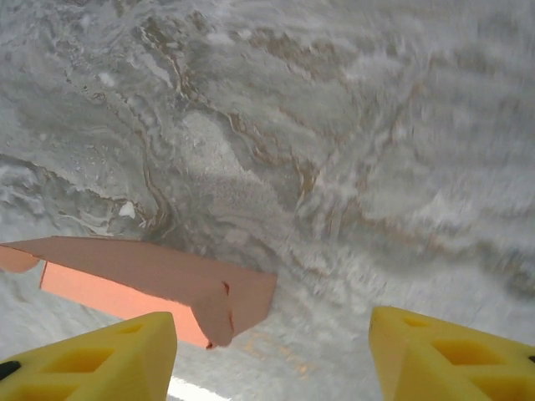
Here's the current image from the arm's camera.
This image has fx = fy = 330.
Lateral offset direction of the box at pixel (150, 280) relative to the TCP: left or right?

Left

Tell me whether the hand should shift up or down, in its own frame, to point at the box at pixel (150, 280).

Down

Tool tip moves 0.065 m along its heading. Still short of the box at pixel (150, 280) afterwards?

Yes

